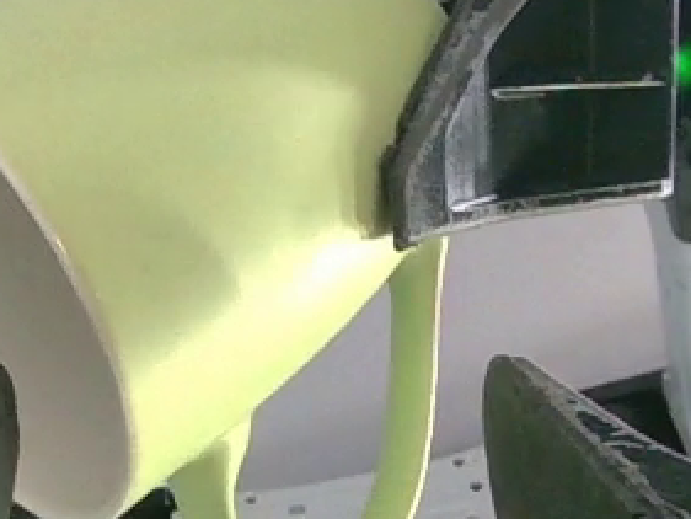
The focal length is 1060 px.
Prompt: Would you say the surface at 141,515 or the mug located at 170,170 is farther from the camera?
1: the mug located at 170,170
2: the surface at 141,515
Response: 2

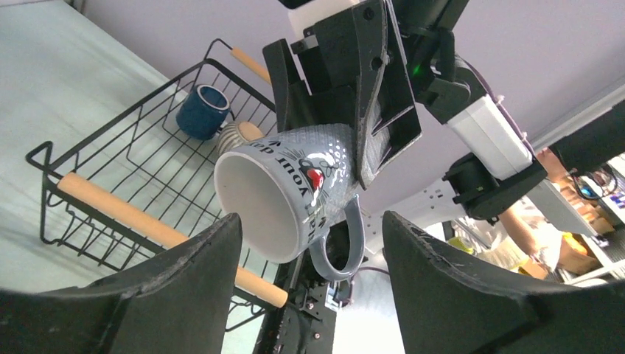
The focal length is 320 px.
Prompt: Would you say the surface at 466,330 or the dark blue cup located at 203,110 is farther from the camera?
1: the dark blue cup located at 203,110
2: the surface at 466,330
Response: 1

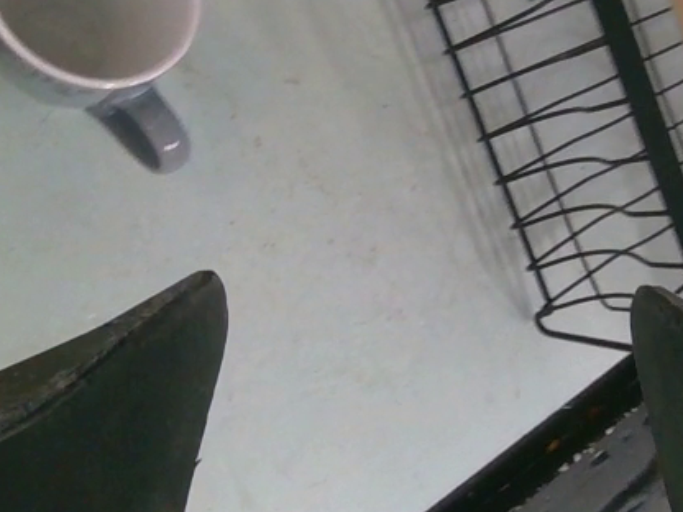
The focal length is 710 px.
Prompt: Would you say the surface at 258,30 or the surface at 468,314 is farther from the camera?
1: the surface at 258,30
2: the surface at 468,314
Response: 2

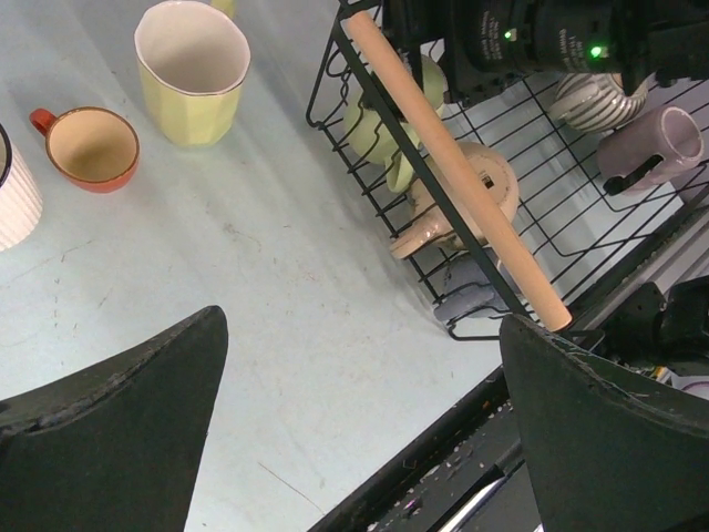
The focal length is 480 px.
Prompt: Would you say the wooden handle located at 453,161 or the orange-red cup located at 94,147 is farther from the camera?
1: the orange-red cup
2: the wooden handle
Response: 1

